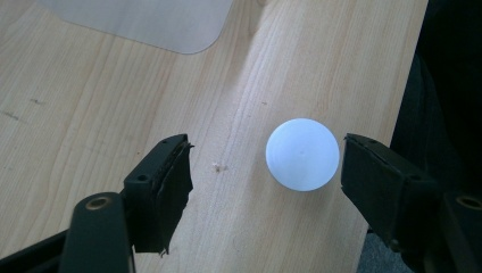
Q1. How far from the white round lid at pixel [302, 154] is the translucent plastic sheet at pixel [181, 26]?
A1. 159 millimeters

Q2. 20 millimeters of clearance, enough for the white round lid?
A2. No

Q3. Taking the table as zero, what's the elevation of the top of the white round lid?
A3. 53 millimeters

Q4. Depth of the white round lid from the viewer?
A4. 138 millimeters

